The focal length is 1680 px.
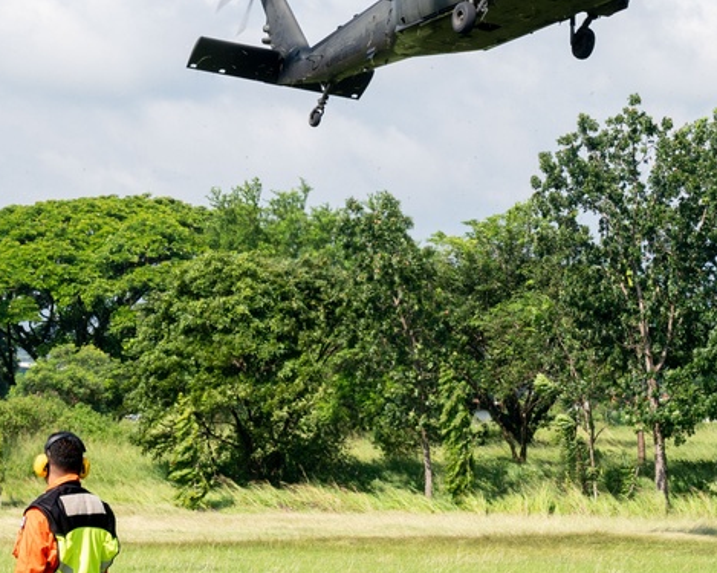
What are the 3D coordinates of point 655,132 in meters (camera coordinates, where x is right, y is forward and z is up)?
(7.44, 42.33, 3.88)

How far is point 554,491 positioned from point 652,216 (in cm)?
783

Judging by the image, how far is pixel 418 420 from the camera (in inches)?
1762

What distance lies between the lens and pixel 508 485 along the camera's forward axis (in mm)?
46637

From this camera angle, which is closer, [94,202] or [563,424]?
[563,424]

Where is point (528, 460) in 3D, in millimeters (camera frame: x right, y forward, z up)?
(5165, 51414, -5307)

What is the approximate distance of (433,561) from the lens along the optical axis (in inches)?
1054

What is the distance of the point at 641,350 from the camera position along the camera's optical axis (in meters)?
42.9

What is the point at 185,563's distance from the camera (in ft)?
85.9

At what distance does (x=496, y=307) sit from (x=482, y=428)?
21.2 ft

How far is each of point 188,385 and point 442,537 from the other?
1441cm

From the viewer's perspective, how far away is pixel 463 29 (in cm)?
2104

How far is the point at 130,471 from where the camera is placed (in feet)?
157

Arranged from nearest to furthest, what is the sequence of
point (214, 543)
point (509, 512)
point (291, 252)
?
point (214, 543), point (509, 512), point (291, 252)

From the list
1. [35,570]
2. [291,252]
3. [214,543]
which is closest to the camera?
[35,570]

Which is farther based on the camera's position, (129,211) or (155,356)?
(129,211)

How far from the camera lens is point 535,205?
4246cm

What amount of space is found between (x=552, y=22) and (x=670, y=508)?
75.5ft

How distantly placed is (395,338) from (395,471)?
5752 millimetres

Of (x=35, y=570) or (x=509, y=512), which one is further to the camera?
(x=509, y=512)

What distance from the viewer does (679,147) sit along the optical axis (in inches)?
1670

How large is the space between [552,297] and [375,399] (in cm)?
575

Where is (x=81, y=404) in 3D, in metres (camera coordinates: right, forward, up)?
(-9.50, 57.51, -4.04)
